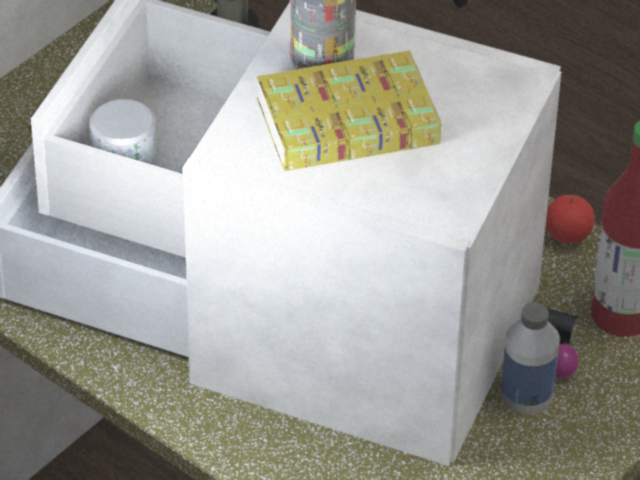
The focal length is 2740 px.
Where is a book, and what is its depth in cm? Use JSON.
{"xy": [348, 110], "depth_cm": 293.4}
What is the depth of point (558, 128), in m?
4.632
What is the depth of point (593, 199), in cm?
451.4
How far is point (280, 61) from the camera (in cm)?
303.5
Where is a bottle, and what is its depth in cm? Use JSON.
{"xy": [530, 361], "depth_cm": 307.2}
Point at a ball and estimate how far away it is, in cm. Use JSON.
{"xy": [566, 361], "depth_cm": 314.8}
